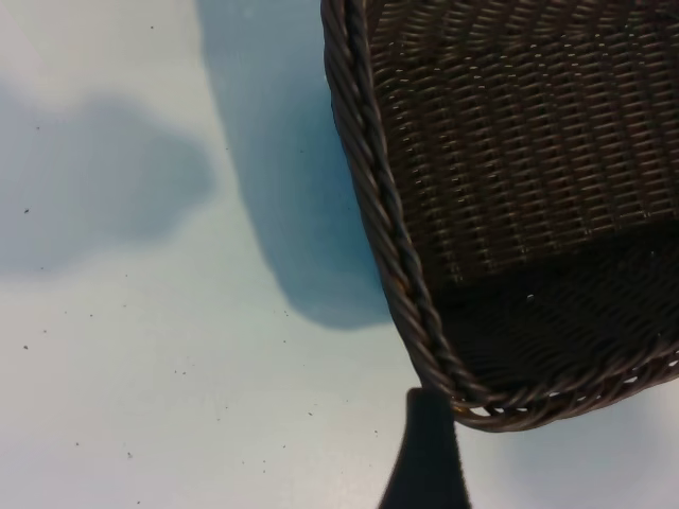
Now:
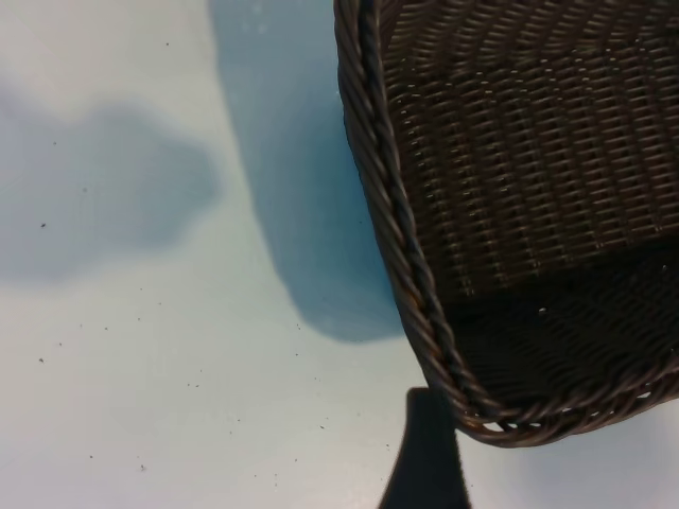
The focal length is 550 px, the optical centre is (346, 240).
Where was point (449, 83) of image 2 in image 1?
[437, 68]
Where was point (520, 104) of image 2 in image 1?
[509, 89]
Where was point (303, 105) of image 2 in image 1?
[291, 90]
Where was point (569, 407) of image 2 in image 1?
[556, 392]
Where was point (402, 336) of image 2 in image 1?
[389, 322]
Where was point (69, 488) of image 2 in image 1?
[54, 477]
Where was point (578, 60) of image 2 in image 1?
[567, 46]
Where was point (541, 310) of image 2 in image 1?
[530, 296]
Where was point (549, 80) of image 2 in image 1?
[538, 65]
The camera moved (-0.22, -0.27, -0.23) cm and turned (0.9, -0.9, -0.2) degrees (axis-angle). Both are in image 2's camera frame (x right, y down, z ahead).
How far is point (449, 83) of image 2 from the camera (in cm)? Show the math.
Same point in image 1: (437, 68)
Lens distortion: small
Without the rotation = (437, 68) rotated by (-0.9, 0.9, 0.2) degrees = (446, 77)
Disparity in y = 77 − 83 = -6 px, too small to triangulate
Depth ≈ 33.3 cm
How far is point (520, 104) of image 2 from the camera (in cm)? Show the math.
Same point in image 1: (509, 89)
Lens distortion: small
Without the rotation = (509, 89) rotated by (-0.9, 0.9, 0.2) degrees = (518, 98)
Disparity in y = 98 − 104 = -6 px, too small to triangulate
Depth ≈ 34.5 cm
